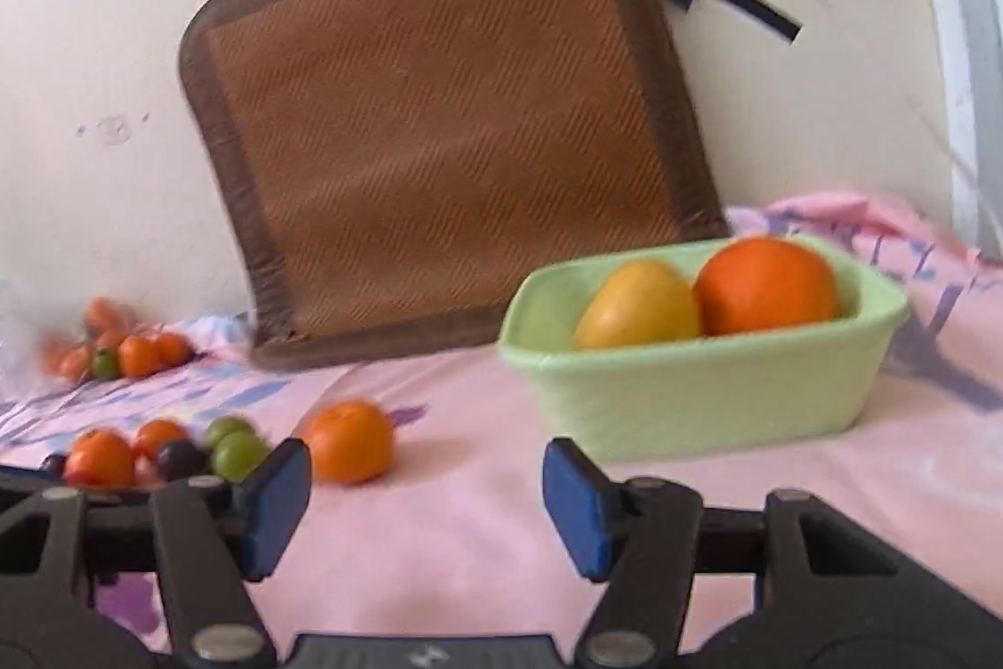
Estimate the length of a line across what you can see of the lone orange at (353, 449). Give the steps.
Real size ≈ 3.7 cm
Endpoints: (335, 403), (366, 482)
Size in pixels = √((366 - 335)² + (482 - 403)²) = 85 px
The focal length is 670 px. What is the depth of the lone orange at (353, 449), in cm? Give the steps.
Depth = focal length × real size / size in pixels = 670 × 3.7 / 85 = 29.2 cm
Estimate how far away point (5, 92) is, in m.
0.56
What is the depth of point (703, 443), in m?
0.24
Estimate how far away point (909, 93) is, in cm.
43.8
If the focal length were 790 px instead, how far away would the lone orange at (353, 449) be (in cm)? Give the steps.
Depth = focal length × real size / size in pixels = 790 × 3.7 / 85 = 34.4 cm
